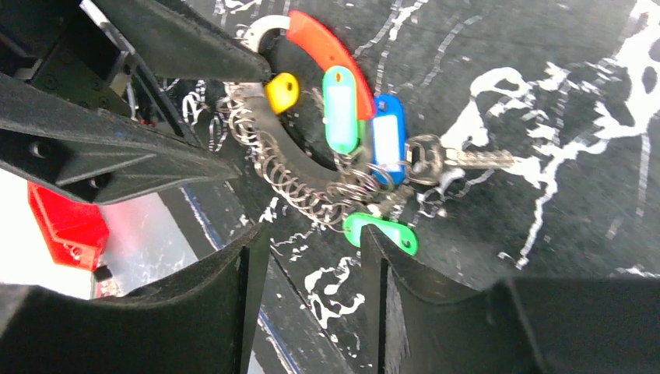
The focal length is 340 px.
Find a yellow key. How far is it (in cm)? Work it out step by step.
Location: (282, 89)
Edge pixels: (275, 76), (290, 106)
Apparent size = √((290 - 275)² + (106 - 76)²) = 34 px
Actual size ≈ 2.3 cm
Depth = focal length × actual size / apparent size = 340 × 2.3 / 34 = 23.0 cm
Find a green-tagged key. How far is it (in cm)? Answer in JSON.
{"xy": [404, 233], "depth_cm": 19.2}
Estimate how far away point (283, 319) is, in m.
0.304
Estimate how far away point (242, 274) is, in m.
0.099
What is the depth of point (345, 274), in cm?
23.5
